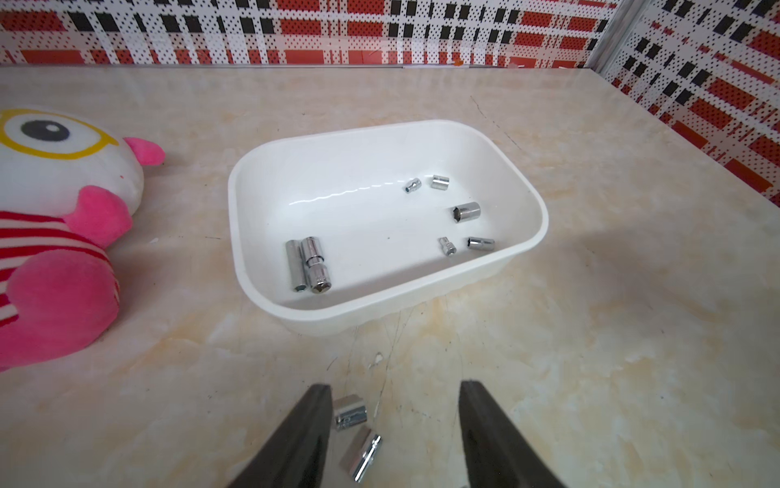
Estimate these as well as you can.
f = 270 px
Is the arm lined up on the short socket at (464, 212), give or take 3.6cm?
No.
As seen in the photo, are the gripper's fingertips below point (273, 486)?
No.
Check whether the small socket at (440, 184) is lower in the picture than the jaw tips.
No.
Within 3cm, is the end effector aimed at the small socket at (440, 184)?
No.
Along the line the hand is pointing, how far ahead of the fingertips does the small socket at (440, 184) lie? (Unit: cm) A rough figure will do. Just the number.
25
